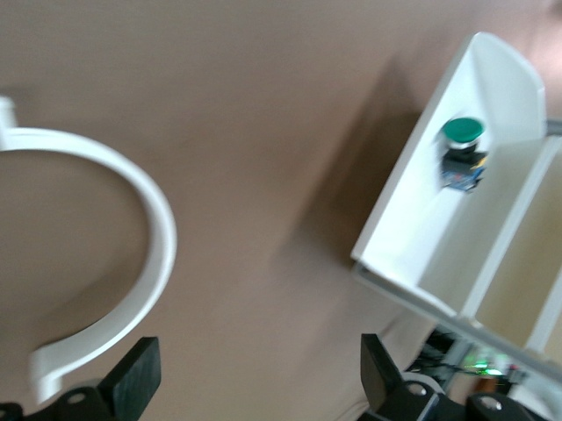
Question: the move, not forward, that aims the claw at the curved white plastic strip?
1) right: 14.2 cm, up: 4.2 cm
2) right: 14.2 cm, down: 4.2 cm
3) left: 14.2 cm, up: 4.2 cm
4) left: 14.2 cm, down: 4.2 cm
Answer: 4

Question: How far must the end effector move forward until its tips are level with the curved white plastic strip?
1) 2.6 cm
2) 6.5 cm
3) 4.1 cm
Answer: 2

Question: Please estimate how far the green-capped button lies ahead of the gripper tips along its pointing axis.
1) 13.1 cm
2) 18.4 cm
Answer: 2

Question: The gripper needs to line up with the green-capped button; what side-to-side move does that take?
1) left: 18.7 cm
2) right: 18.7 cm
Answer: 2

